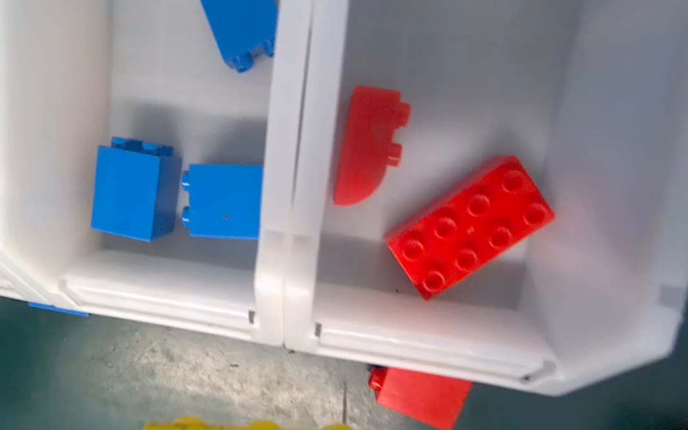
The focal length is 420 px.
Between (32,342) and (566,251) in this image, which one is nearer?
(566,251)

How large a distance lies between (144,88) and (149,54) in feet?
0.05

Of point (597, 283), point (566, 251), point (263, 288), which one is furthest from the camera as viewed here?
point (566, 251)

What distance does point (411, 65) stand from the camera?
0.22m

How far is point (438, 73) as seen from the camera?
0.715 ft

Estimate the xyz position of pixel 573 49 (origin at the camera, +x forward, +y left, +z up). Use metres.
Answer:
(0.219, -0.097, 0.067)

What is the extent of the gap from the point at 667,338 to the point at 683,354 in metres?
0.10

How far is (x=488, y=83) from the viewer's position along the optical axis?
0.720 feet

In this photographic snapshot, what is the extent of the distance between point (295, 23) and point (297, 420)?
0.19 m

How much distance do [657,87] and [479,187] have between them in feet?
0.21

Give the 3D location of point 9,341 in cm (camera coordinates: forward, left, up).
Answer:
(22.5, 20.9, -7.4)

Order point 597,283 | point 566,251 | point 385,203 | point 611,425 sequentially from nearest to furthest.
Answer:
point 597,283
point 566,251
point 385,203
point 611,425

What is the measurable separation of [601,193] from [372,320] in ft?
0.32

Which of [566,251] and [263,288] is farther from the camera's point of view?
[566,251]

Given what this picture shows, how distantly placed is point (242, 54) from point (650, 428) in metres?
0.26

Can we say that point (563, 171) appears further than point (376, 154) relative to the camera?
Yes

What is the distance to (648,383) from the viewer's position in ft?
0.79

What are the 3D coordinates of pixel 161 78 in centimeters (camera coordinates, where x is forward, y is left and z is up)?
(21.1, 9.6, 6.7)

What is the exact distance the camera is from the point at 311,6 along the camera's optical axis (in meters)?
0.14

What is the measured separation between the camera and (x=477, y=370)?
20.3 cm

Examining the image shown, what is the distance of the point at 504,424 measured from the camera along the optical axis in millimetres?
241

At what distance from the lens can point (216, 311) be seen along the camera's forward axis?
186 millimetres

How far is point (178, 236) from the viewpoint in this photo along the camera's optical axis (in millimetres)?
220
